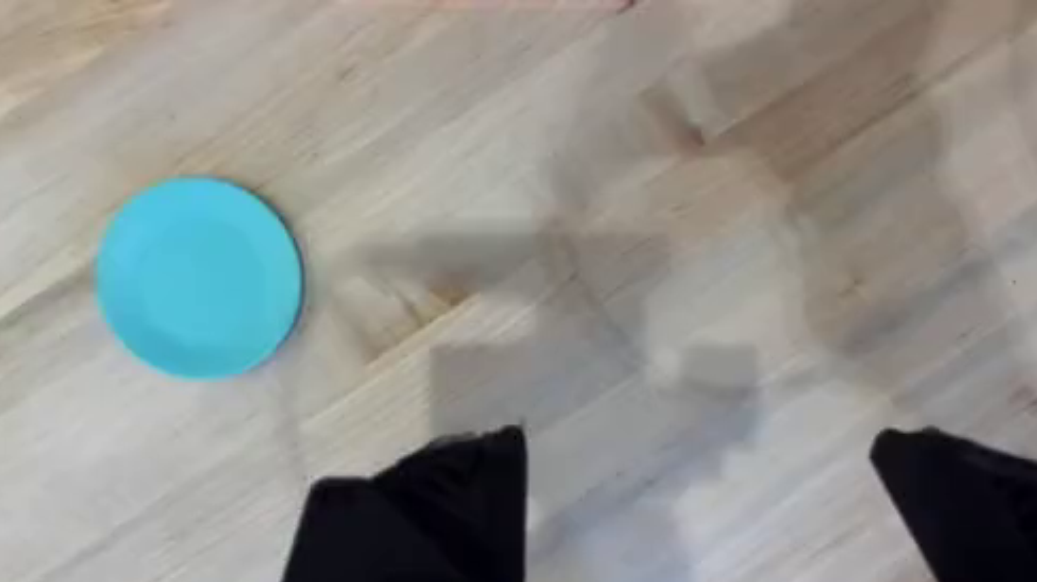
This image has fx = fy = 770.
The bright cyan plate near x=198, y=277 is roughly 12.0 cm across.
From where the picture was taken, the bright cyan plate near x=198, y=277 is about 44.7 cm away.
